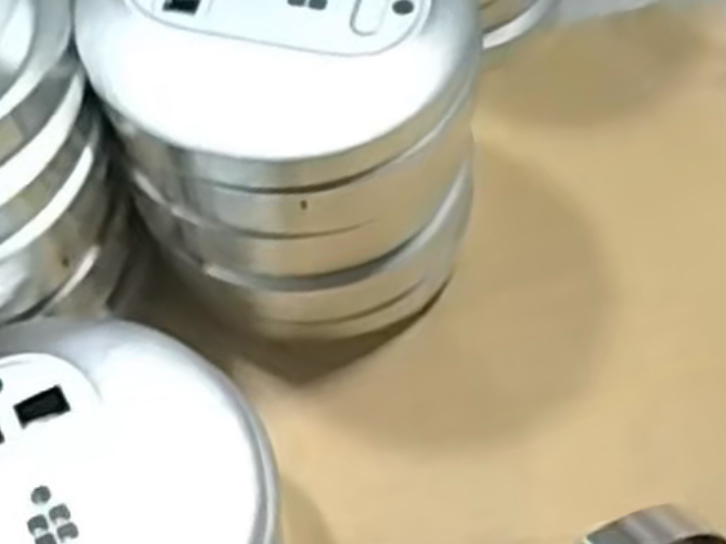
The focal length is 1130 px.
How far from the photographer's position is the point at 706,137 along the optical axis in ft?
1.734

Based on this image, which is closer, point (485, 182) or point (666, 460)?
point (666, 460)

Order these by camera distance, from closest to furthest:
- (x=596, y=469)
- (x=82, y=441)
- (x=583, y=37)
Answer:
(x=82, y=441)
(x=596, y=469)
(x=583, y=37)

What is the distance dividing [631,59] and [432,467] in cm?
23.4

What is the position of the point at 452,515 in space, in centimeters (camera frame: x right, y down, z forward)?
(3.6, 9.7, 44.6)

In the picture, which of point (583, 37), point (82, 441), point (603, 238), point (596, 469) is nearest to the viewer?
point (82, 441)

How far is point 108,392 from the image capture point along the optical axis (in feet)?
1.261

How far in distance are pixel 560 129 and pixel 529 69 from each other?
39mm

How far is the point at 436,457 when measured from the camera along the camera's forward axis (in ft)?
1.500

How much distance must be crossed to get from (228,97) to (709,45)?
0.943ft

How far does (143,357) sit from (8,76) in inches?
4.02

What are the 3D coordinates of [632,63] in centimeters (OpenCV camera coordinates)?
(13.2, -10.2, 55.3)

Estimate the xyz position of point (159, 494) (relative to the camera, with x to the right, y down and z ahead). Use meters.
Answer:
(-0.065, 0.071, 0.367)

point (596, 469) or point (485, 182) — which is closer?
point (596, 469)

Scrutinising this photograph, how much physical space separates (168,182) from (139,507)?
0.387 ft

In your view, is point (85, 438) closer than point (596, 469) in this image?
Yes

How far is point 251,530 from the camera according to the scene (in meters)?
0.371

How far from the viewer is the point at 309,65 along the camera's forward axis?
1.252 feet

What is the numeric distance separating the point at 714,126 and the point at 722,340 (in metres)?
0.114

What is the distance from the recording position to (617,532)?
1.120 ft

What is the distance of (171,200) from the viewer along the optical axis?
0.416 meters

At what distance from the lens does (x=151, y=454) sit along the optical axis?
1.226ft

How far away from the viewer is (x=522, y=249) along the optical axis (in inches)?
19.55
